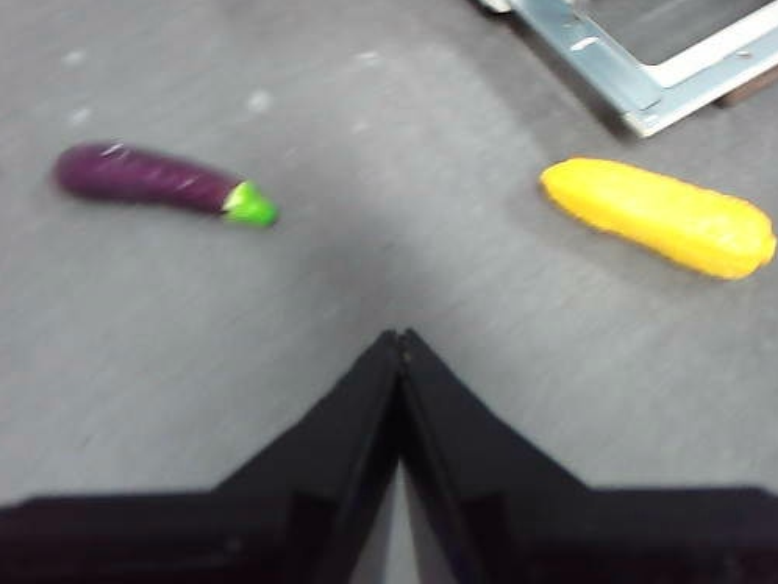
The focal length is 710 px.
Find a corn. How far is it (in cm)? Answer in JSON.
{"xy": [710, 231], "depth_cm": 39.0}
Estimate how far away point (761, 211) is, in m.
0.435
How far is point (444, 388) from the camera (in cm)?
10.4
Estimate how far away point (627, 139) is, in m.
0.478
